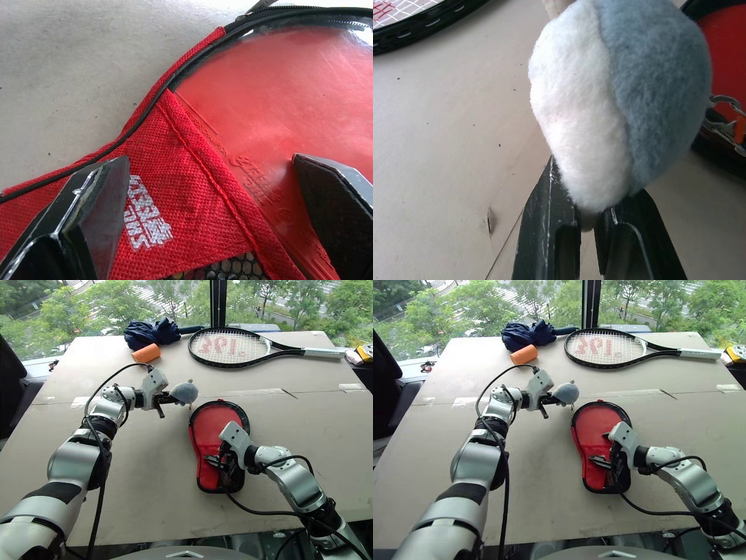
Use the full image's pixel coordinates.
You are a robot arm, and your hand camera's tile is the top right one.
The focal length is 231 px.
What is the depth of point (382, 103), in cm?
17.2
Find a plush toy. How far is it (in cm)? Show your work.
Position in the image: (623, 99)
Opposite edges: (540, 125), (709, 56)
Apparent size = √((709 − 540)² + (125 − 56)²) = 183 px
Actual size ≈ 4.7 cm
Depth = focal length × actual size ÷ apparent size = 231 × 4.7 ÷ 183 = 5.9 cm
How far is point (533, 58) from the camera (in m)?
0.066
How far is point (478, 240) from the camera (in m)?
0.113
